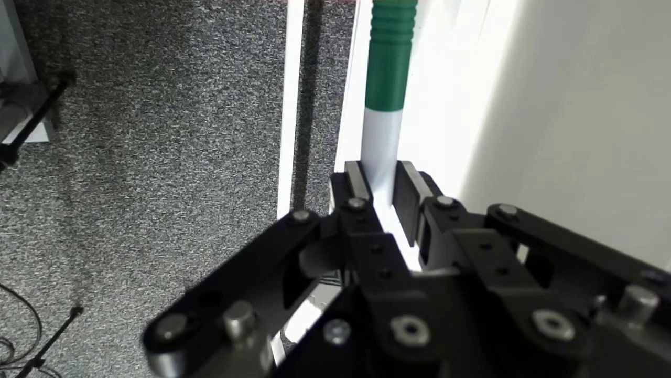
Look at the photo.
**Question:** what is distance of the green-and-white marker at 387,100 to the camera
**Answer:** ~15.4cm.

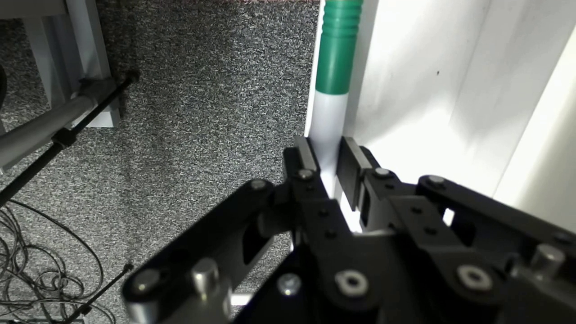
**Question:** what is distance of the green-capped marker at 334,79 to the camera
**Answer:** ~15.4cm.

